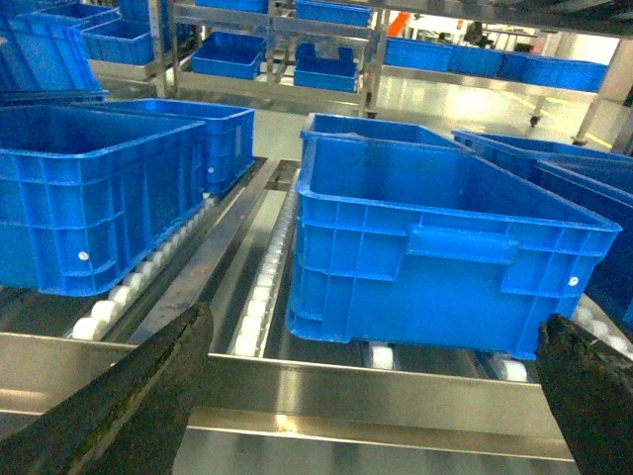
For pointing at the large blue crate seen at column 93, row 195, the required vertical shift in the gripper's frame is down.
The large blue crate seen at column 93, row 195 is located 41.7 cm from the end effector's fingertips.
